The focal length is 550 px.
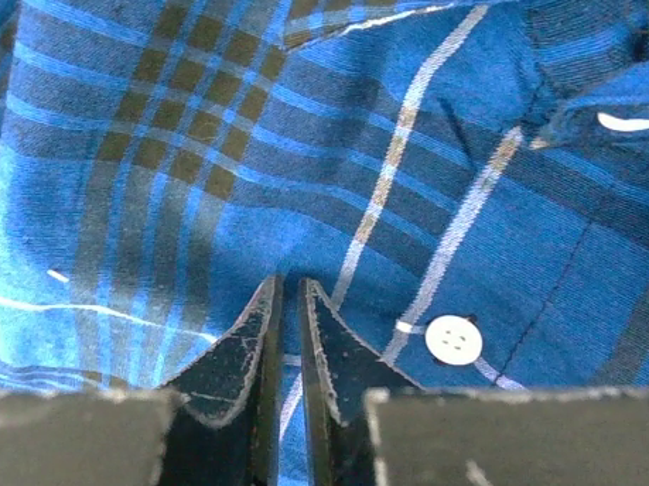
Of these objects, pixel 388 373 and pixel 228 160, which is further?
pixel 228 160

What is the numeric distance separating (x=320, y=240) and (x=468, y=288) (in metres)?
0.038

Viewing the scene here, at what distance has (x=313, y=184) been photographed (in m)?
0.138

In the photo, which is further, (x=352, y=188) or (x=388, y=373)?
(x=352, y=188)

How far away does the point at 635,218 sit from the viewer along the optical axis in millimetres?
108

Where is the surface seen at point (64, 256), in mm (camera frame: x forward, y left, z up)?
(148, 71, -4)

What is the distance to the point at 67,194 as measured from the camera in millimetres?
142

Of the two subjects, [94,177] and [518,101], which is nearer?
[518,101]

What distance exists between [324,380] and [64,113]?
0.092 m

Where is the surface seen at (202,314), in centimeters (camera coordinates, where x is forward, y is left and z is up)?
(15.4, 3.4, -2.0)

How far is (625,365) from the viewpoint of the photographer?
0.113 metres

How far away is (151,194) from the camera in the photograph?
14.7 cm

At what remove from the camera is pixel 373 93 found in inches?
4.94

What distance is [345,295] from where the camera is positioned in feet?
0.457

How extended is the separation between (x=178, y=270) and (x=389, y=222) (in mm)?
60

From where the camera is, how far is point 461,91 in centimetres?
11.5

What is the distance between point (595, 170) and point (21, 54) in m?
0.124
